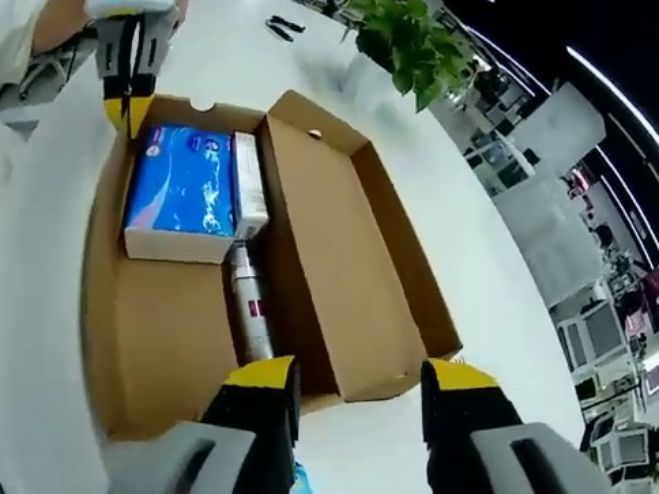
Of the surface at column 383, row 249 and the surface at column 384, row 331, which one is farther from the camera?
the surface at column 383, row 249
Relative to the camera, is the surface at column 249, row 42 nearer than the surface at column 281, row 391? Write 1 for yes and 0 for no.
0
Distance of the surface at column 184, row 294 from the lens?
roughly 23.8 cm
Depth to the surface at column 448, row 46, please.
roughly 50.4 cm
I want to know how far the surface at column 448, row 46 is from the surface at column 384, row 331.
roughly 63.7 cm
